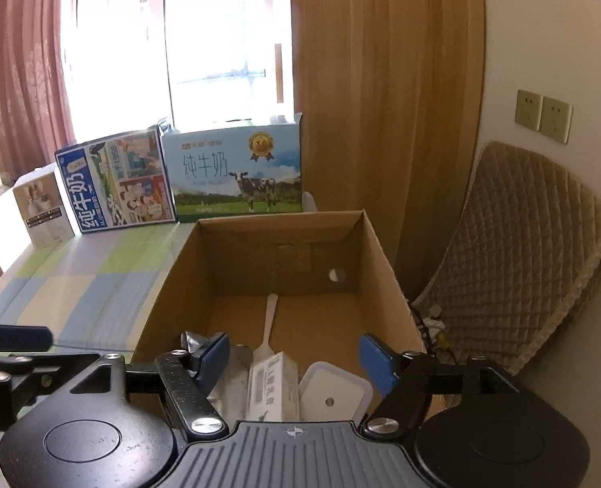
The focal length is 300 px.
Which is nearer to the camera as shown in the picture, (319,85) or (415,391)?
(415,391)

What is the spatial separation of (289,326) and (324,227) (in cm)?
13.0

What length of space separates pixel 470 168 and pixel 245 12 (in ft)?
4.420

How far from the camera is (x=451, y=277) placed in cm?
72.8

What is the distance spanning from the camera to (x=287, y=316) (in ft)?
1.257

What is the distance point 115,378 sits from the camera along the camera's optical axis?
0.064 meters

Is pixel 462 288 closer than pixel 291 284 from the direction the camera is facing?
No

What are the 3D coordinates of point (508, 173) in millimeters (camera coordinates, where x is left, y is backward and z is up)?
(-444, -523, 159)

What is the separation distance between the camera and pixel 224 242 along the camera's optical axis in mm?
366

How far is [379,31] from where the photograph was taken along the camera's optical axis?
1.734 ft

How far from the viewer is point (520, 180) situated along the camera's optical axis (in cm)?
48.8

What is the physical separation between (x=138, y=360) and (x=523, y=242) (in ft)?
2.089

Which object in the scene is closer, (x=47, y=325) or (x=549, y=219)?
(x=47, y=325)

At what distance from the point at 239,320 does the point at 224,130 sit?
1.100ft

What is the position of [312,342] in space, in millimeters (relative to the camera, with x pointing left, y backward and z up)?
(-15, -348, -117)

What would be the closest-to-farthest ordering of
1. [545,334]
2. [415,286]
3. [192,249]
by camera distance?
[192,249] < [545,334] < [415,286]

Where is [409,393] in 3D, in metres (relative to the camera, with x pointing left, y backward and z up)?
(-0.027, -0.065, -0.037)

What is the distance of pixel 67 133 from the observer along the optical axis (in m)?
1.170

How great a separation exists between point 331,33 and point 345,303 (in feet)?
1.787

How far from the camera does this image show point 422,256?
0.870 m

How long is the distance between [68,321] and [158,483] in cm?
49.0

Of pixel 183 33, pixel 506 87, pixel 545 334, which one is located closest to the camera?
pixel 545 334

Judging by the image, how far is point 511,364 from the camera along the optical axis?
462mm
